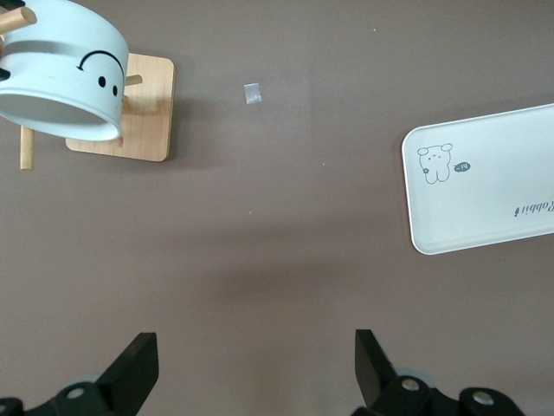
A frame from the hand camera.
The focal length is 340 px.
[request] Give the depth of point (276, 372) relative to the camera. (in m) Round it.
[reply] It's 0.61 m away.
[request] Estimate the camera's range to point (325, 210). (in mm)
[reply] Estimated at 568 mm.
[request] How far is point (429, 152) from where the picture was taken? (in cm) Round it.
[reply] Roughly 56 cm from the viewpoint.
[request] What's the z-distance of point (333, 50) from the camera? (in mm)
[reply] About 529 mm from the camera.
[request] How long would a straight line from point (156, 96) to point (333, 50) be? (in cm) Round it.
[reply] That's roughly 29 cm.
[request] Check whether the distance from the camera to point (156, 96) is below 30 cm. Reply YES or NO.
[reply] NO
